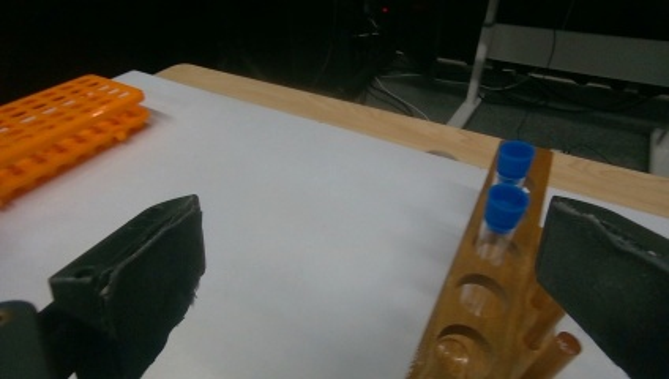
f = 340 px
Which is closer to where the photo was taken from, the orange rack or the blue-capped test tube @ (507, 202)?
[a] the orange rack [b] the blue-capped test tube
[b]
